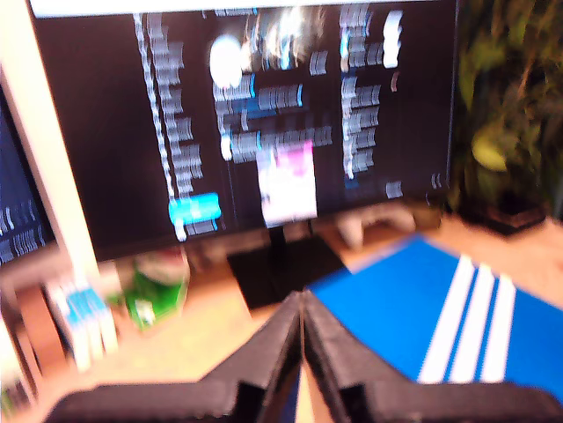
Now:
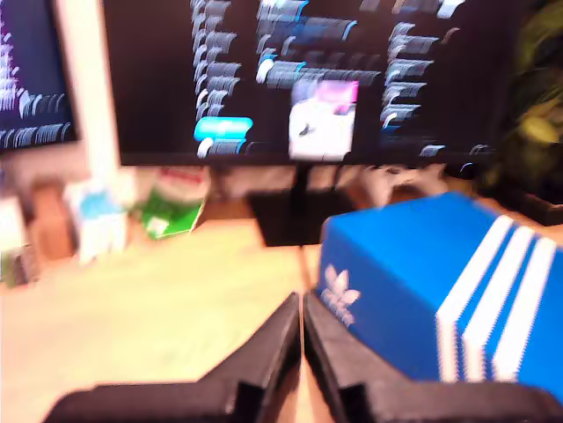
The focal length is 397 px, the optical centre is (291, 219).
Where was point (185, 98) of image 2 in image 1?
[155, 185]
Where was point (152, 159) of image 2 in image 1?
[130, 249]
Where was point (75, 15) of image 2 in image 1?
[33, 127]
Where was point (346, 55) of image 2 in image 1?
[300, 117]
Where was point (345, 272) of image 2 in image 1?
hidden
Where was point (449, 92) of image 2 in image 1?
[402, 133]
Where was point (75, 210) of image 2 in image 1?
[61, 313]
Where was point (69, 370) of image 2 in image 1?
out of view
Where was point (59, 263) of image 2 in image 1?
[54, 372]
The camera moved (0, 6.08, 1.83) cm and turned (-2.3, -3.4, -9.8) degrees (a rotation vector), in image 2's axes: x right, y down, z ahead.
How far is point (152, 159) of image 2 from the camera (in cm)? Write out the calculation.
In image 1: (130, 249)
Lens distortion: small
Without the rotation = (130, 249) rotated by (2.3, 3.4, 9.8) degrees = (156, 207)
Parallax in y = 207 - 159 = 48 px
Pixels from centre = 207 - 219 = -12 px
Depth = (focal length · move down - pixels from centre · move ahead) / parallax = (397 · 6.08 - (-12) · 1.83) / 48 = (2413.76 - (-21.96)) / 48 = 2435.72 / 48 = 50.7 cm
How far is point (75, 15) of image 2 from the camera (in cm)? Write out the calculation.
In image 1: (33, 127)
Lens distortion: small
Without the rotation = (33, 127) rotated by (2.3, 3.4, 9.8) degrees = (82, 74)
Parallax in y = 74 - 15 = 59 px
Pixels from centre = 74 - 219 = -145 px
Depth = (focal length · move down - pixels from centre · move ahead) / parallax = (397 · 6.08 - (-145) · 1.83) / 59 = (2413.76 - (-265.35)) / 59 = 2679.11 / 59 = 45.4 cm
